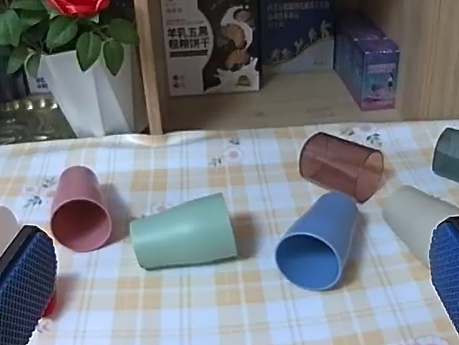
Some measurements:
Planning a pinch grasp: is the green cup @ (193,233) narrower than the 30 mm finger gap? No.
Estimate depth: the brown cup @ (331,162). That's 628 mm.
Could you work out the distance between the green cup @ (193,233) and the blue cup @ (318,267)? Somewhere around 135 mm.
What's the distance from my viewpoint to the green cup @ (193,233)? About 515 mm.
